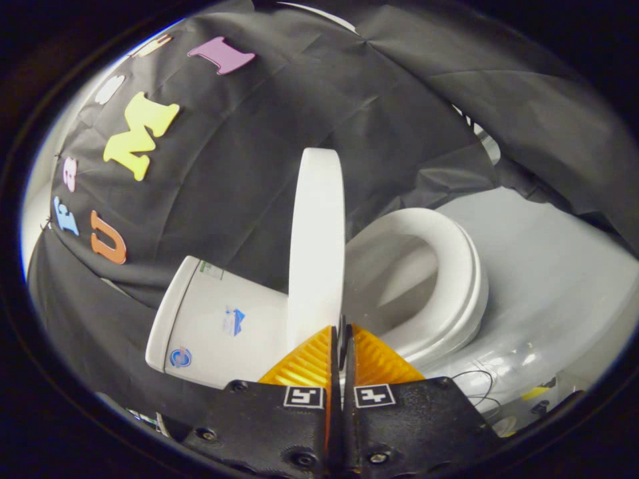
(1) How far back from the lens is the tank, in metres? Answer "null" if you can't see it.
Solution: The estimated depth of the tank from the camera is 0.421 meters.
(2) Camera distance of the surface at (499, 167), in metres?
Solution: The estimated depth of the surface at (499, 167) from the camera is 0.664 meters.
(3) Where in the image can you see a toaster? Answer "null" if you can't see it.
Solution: null
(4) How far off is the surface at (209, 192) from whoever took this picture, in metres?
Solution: The scene depth at the surface at (209, 192) is 0.838 meters.
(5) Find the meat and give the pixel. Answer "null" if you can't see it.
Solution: null
